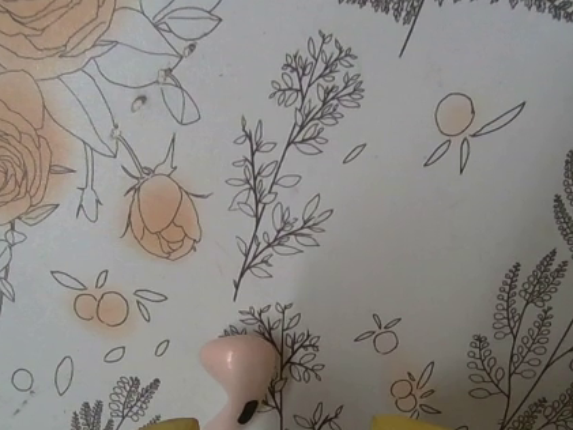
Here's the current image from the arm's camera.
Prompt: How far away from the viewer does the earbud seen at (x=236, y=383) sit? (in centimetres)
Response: 11.8

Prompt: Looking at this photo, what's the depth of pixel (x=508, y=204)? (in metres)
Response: 0.112

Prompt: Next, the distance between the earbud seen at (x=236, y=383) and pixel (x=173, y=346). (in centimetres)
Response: 1.8

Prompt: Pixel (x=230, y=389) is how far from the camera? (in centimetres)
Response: 12.0

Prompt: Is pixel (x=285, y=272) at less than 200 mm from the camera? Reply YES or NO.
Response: YES

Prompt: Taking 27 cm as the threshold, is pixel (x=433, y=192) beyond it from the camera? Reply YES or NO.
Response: NO

